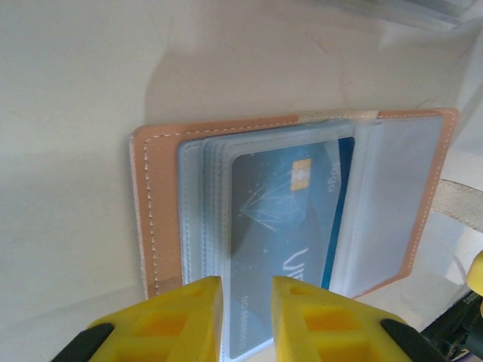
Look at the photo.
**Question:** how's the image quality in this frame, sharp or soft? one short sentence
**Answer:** It's a bit soft and hazy, but the main objects are still easy to make out.

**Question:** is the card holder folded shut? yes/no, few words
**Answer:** No, it's lying open.

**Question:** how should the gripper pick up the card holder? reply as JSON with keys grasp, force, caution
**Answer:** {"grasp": "pinch the stitched tan cover at an edge", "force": "light", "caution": "avoid bending the card or tearing the clear sleeves"}

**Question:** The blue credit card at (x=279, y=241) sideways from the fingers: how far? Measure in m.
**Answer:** To line the gripper up with the blue credit card at (x=279, y=241), it needs to move 0.012 meters to the right.

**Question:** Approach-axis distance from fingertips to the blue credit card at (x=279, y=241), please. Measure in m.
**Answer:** Only counting the approach direction, the blue credit card at (x=279, y=241) is forward of the fingertip plane by 0.019 meters.

